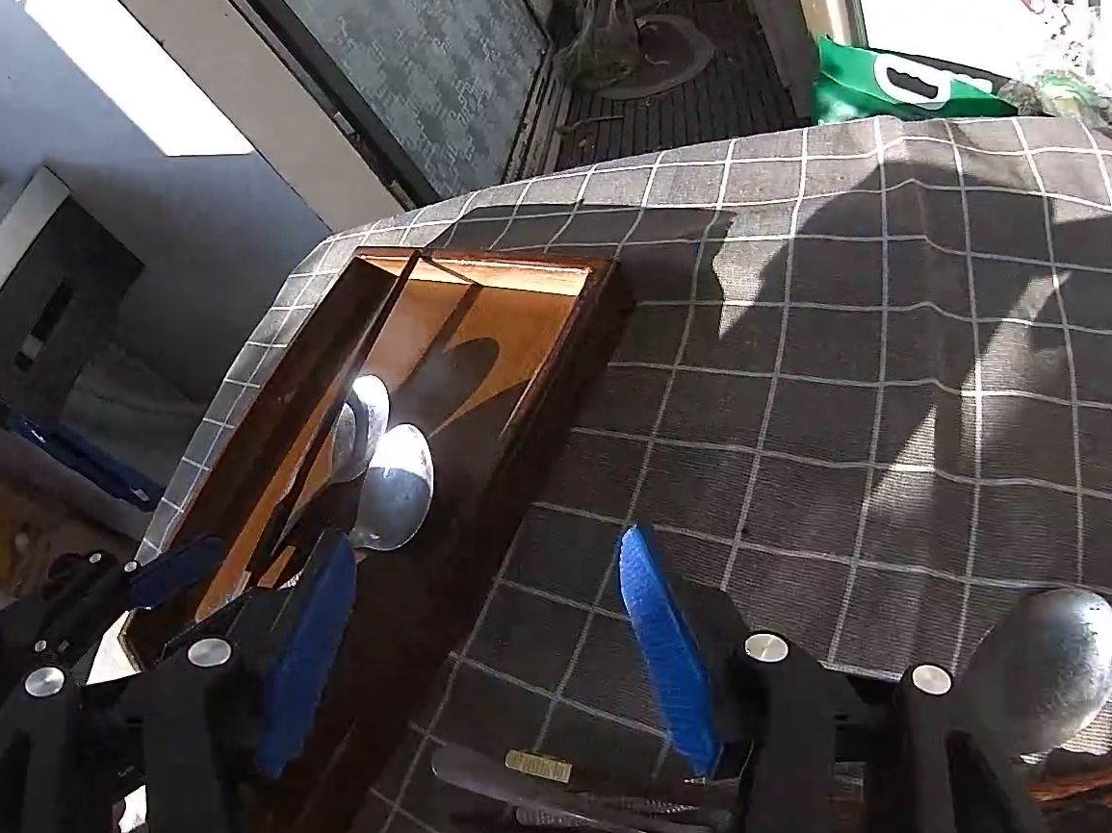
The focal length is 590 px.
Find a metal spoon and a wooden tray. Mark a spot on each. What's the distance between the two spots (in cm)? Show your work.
Metal spoon: at (400, 477), depth ~ 22.8 cm
Wooden tray: at (490, 346), depth ~ 26.4 cm
Offset across the image ~ 6.4 cm
Depth offset = 26.4 - 22.8 = 3.6 cm
Distance = sqrt(offset across the image**2 + depth offset**2) = sqrt(6.4**2 + 3.6**2) = 7.3 cm
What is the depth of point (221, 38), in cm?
55.0
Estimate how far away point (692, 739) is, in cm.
6.9
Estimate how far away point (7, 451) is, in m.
0.886
